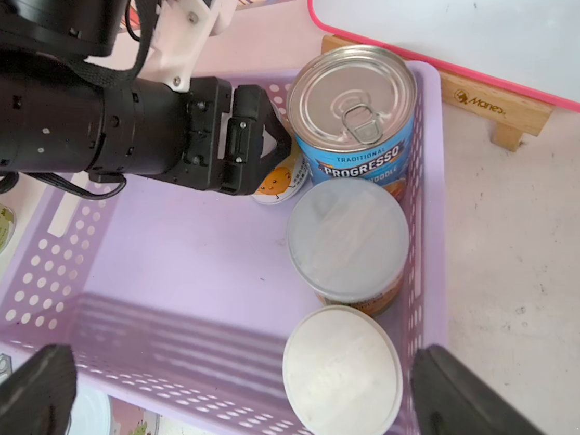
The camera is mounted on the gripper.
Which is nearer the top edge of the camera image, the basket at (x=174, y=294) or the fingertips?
The basket at (x=174, y=294) is nearer the top of the camera image than the fingertips.
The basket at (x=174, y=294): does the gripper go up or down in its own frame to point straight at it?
Go down.
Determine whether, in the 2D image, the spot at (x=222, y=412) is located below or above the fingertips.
The spot at (x=222, y=412) appears below the fingertips in the 2D image.
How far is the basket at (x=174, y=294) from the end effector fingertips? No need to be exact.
It measures 26 centimetres.
